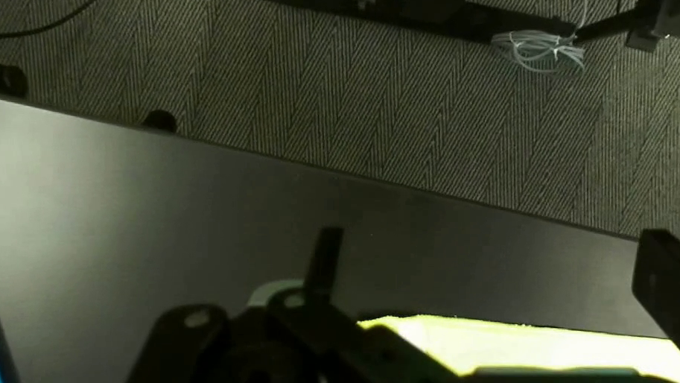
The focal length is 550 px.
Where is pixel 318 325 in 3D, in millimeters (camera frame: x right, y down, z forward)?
(-4, 26, 109)

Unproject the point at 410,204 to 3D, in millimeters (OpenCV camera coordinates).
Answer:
(53, 10, 405)

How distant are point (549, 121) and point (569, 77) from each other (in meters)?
0.10

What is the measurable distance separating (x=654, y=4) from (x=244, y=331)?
15.13 inches

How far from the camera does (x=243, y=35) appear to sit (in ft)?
3.65

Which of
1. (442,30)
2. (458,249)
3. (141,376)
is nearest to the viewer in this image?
(141,376)

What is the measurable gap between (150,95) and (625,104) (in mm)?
987

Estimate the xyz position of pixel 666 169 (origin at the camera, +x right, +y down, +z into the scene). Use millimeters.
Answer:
(700, -47, 1117)

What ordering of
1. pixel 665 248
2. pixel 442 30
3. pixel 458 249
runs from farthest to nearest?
1. pixel 442 30
2. pixel 458 249
3. pixel 665 248

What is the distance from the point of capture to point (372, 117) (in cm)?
112.4

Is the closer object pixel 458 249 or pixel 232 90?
pixel 458 249

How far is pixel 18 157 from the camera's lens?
1.348 ft

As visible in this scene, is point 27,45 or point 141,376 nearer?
point 141,376

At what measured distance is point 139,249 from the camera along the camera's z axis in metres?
0.42

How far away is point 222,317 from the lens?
11.4cm

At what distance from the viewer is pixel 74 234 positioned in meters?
0.42

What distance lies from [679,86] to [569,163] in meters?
0.28

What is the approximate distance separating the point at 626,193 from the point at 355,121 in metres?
0.60

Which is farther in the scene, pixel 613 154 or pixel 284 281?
pixel 613 154

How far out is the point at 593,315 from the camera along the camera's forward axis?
0.41 metres

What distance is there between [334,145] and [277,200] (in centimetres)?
73.7

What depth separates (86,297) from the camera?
1.392ft

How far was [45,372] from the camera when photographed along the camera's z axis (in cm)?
43.3
